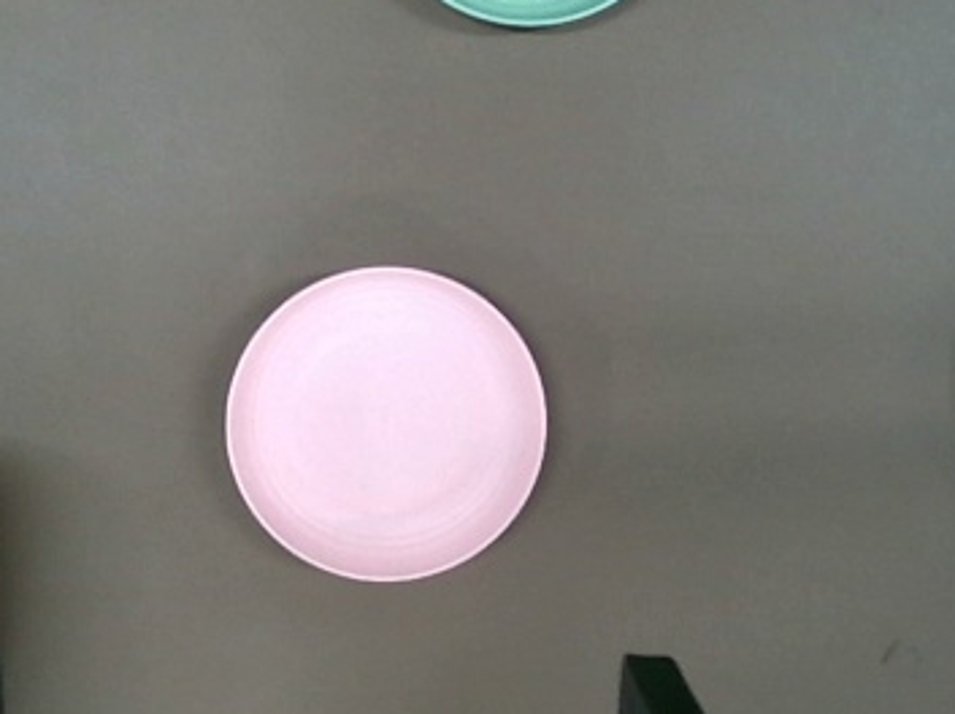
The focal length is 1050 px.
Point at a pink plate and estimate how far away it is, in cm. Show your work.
Location: (385, 423)
Edges: (225, 425), (547, 425)
Size in the image = 547 − 225 = 322 px
Real size ≈ 20.1 cm
Depth = focal length × real size ÷ size in the image = 1050 × 20.1 ÷ 322 = 65.5 cm
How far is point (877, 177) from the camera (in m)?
0.654
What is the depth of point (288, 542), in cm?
66.0
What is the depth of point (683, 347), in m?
0.666
